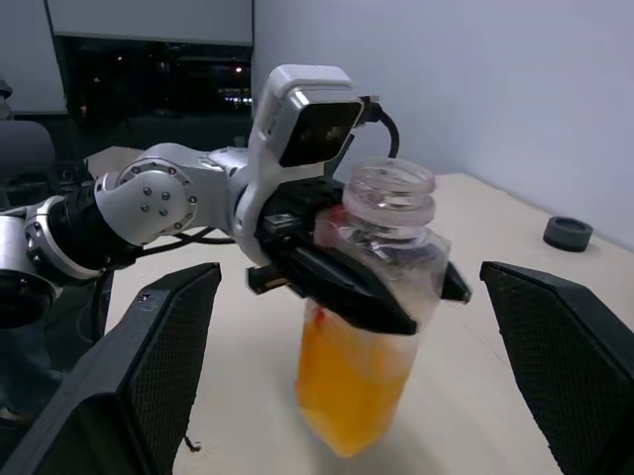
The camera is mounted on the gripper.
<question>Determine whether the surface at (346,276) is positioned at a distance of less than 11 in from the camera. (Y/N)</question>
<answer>Y</answer>
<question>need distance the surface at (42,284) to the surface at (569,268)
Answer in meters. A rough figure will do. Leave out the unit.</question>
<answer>0.64</answer>
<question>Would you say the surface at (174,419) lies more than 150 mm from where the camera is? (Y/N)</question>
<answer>N</answer>
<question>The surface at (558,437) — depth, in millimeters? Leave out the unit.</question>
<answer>73</answer>
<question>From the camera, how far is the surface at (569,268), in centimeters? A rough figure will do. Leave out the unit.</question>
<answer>57</answer>
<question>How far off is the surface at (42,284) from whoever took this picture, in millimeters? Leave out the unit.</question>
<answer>276</answer>
